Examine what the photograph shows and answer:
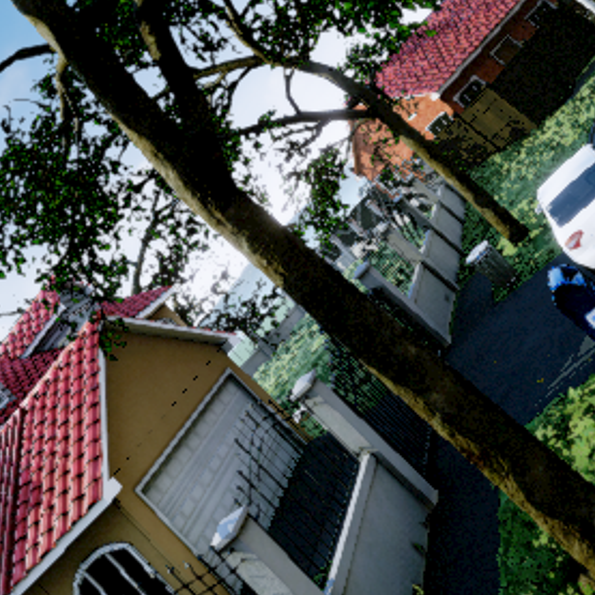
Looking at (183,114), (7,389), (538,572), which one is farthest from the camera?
(7,389)

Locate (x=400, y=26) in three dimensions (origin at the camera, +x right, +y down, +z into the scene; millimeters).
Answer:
(1385, -3706, 9202)

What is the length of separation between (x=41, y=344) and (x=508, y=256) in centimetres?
1601

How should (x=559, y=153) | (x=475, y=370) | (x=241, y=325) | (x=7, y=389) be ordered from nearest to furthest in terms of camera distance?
(x=475, y=370) → (x=7, y=389) → (x=559, y=153) → (x=241, y=325)

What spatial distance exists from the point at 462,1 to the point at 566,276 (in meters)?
35.6

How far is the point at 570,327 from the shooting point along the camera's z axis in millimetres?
12007

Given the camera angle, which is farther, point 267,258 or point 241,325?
point 241,325

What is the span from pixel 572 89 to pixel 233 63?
52.8 feet

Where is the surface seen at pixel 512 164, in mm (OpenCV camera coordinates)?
(7885, -5255, 27219)

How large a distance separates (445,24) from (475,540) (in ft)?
115

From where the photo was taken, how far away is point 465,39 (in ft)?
117

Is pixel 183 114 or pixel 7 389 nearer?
pixel 183 114

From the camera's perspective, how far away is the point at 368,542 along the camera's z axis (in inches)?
378

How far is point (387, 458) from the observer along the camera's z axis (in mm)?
11053

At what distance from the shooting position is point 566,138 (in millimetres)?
22893

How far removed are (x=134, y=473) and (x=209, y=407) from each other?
10.9 feet

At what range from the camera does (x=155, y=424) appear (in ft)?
48.3

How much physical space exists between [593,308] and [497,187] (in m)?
18.2

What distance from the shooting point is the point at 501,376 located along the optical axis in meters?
12.7

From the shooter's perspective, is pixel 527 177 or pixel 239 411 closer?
pixel 239 411

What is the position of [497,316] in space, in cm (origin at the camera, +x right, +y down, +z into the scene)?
(389, 21, 1518)

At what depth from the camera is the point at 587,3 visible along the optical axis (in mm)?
25747

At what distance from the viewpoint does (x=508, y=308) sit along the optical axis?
15.1 m
